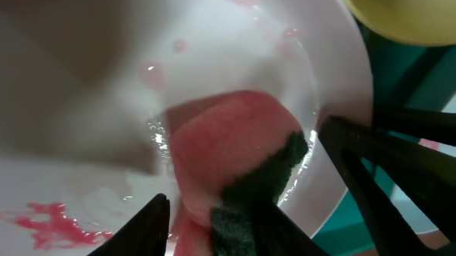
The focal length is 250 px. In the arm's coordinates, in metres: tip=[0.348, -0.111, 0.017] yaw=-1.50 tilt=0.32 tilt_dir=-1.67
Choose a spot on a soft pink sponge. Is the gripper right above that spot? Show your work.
Soft pink sponge: at (226, 149)
Where the gripper would land: (209, 206)
Error right in the picture ≈ 0.007 m
Error up in the picture ≈ 0.024 m
Picture right, in the arm's axes = (cos(yaw), sin(yaw)) = (cos(-1.50), sin(-1.50)) = (0.071, -0.997)
Picture up, in the arm's axes = (-sin(yaw), cos(yaw)) = (0.997, 0.071)
Move = error right × picture right + error up × picture up = 0.007 × (0.071, -0.997) + 0.024 × (0.997, 0.071) = (0.024, -0.005) m
New position = tip + move = (0.348, -0.111) + (0.024, -0.005) = (0.372, -0.116) m
Length of the move = √(0.024² + (-0.005)²) = 0.025 m
Lined up (within 0.02 m)? 0.025 ≥ 0.02, so no
